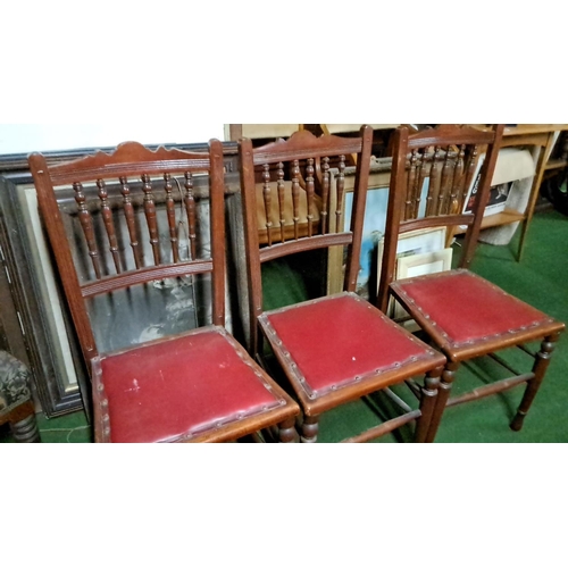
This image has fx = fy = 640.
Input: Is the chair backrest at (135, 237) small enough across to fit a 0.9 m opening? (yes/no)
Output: Yes.
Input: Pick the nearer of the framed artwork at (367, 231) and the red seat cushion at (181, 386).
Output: red seat cushion
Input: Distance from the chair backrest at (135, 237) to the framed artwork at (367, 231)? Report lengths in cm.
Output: 93
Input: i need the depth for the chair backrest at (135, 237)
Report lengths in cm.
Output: 151
